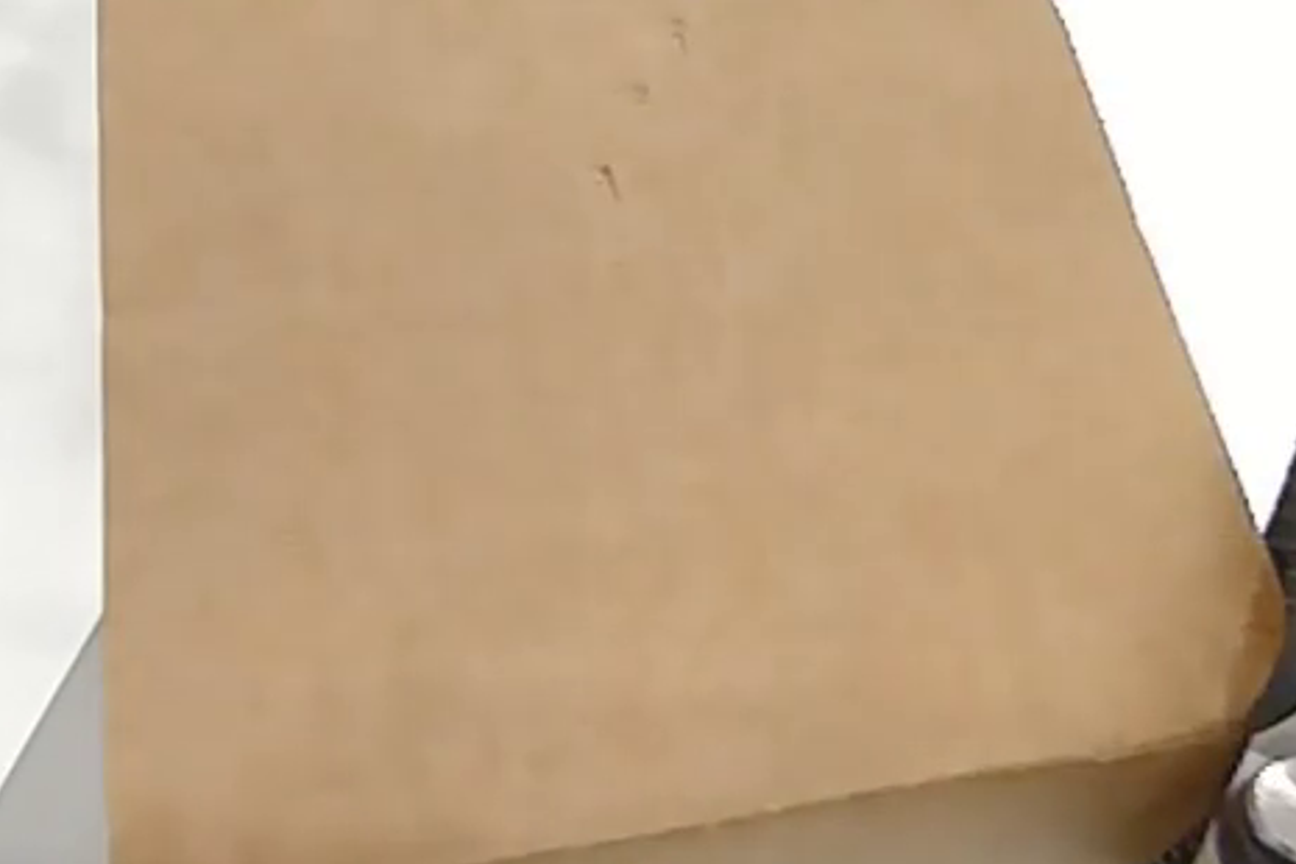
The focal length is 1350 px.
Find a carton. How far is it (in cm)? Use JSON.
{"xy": [611, 352], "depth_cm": 9.6}
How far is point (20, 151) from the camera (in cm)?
27.6
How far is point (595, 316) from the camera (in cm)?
9.7
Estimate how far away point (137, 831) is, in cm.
8.0
